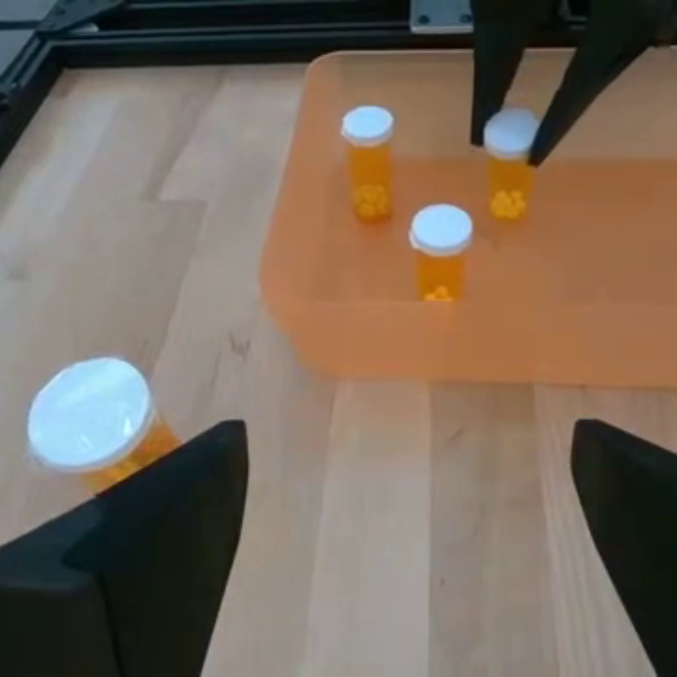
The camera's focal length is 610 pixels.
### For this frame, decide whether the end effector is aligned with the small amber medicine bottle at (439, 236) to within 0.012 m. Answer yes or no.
no

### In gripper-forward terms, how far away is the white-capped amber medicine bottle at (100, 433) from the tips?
0.09 m

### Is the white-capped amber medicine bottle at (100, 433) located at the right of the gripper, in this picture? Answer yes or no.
no

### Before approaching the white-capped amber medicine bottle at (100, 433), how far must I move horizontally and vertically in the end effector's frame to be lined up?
left by 0.10 m, then down by 0.05 m

